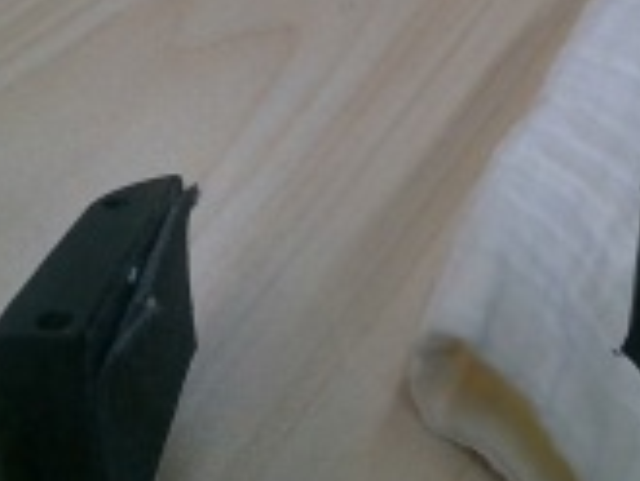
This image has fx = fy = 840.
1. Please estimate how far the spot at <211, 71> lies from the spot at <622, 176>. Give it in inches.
3.2 inches
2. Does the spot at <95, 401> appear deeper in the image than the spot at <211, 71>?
No
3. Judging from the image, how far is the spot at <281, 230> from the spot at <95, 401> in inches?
3.2 inches
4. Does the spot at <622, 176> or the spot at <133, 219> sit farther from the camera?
The spot at <622, 176>
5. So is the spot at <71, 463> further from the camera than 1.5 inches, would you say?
Yes
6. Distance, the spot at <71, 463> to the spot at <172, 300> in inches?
0.9 inches
